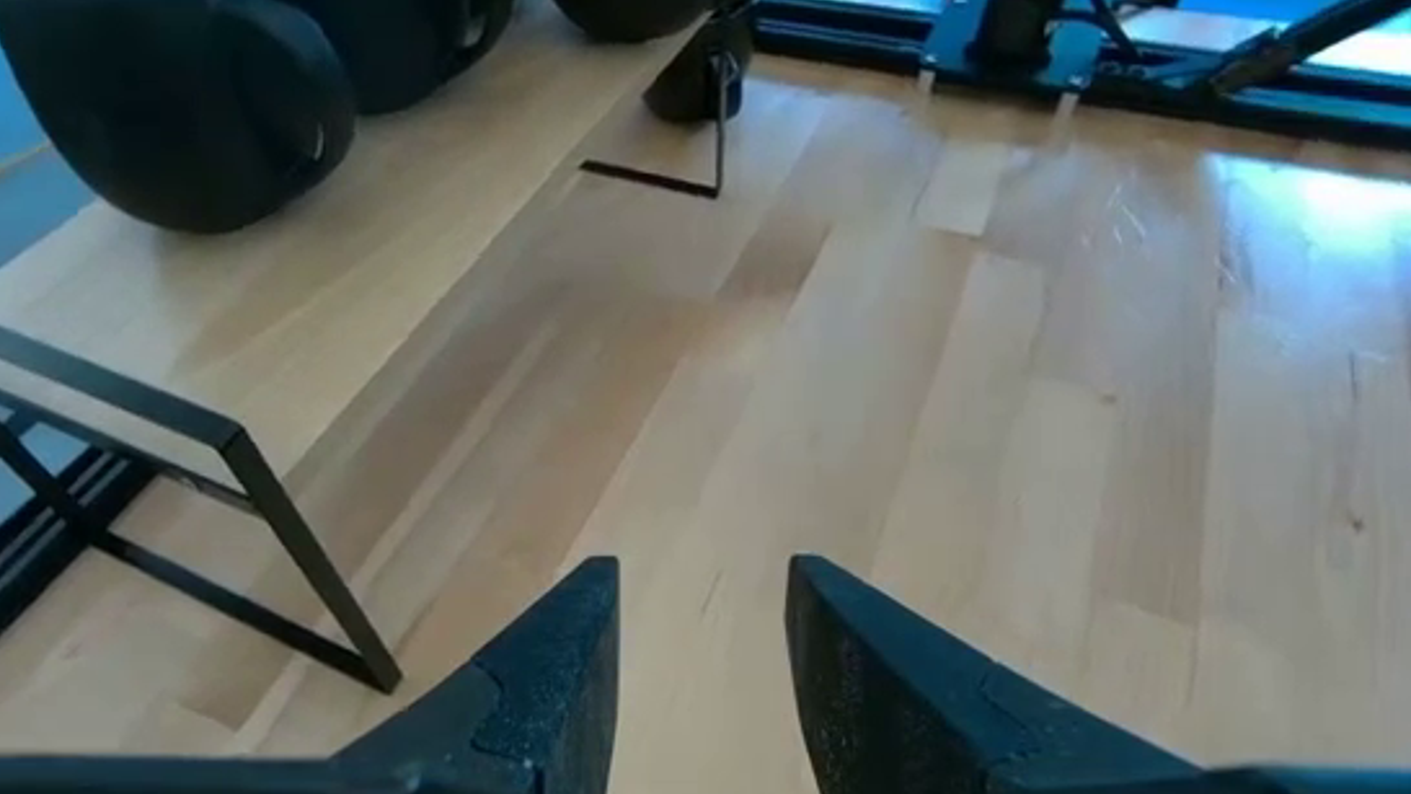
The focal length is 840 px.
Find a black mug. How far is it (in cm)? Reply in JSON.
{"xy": [182, 73], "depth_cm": 29.6}
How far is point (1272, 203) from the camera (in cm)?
55.5
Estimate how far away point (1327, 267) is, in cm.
51.3
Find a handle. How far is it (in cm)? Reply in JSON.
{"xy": [272, 19], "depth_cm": 29.4}
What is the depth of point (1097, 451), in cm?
43.7
